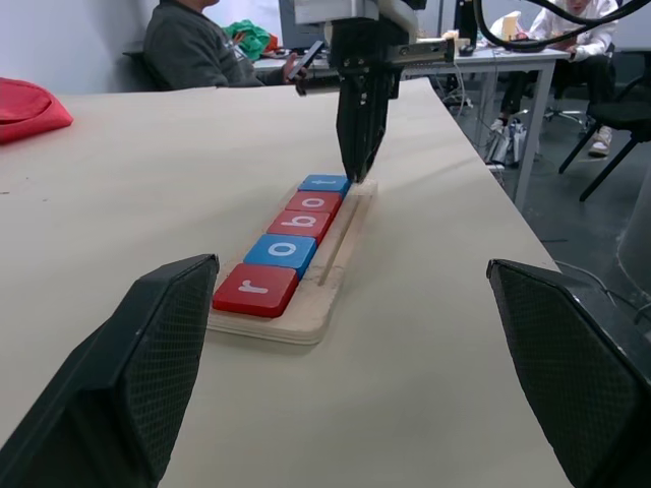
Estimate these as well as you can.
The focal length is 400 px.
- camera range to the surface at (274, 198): 30.8 centimeters
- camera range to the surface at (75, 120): 62.2 centimeters
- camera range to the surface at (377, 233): 25.5 centimeters
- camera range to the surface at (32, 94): 52.6 centimeters
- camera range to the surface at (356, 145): 27.7 centimeters
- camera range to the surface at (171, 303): 7.2 centimeters
